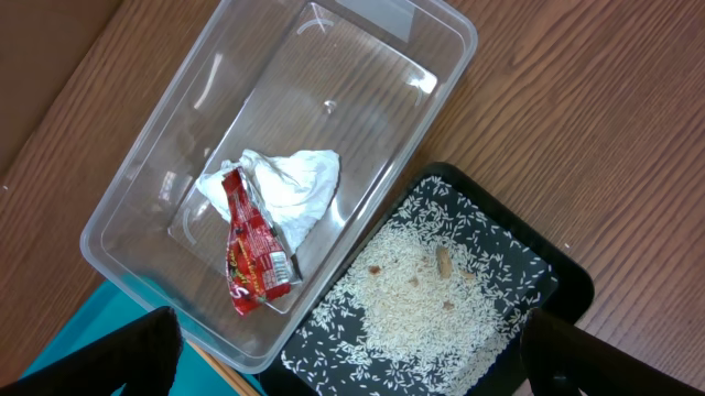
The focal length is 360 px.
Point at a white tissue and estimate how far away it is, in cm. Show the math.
Position in the image: (294, 179)
Edges: (225, 160), (326, 208)
Size in pixels = √((326 − 225)² + (208 − 160)²) = 112 px
Real size ≈ 11.3 cm
Distance = focal length × real size / size in pixels = 360 × 11.3 / 112 = 36.3 cm
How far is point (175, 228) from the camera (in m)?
0.379
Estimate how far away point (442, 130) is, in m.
0.356
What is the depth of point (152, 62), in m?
0.386
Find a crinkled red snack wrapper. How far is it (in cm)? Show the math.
Position in the image: (260, 271)
Edges: (224, 181), (269, 300)
Size in pixels = √((269 − 224)² + (300 − 181)²) = 127 px
Real size ≈ 12.4 cm
Distance = focal length × real size / size in pixels = 360 × 12.4 / 127 = 35.1 cm
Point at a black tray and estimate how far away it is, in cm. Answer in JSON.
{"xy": [568, 292], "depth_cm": 32.7}
